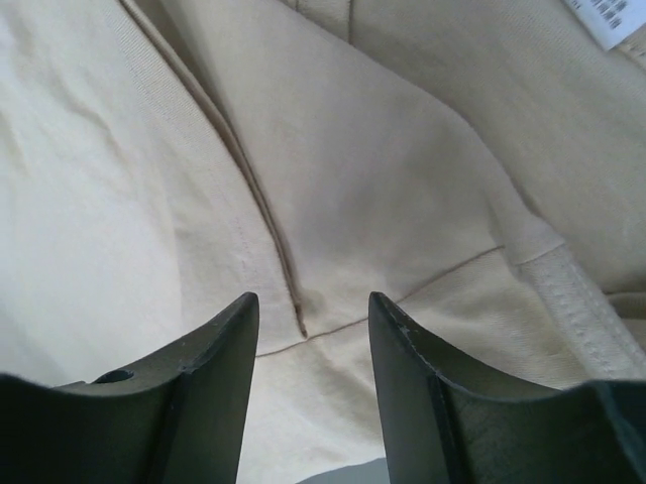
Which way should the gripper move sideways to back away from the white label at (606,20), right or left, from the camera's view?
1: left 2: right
1
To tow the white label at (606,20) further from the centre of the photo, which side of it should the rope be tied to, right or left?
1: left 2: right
2
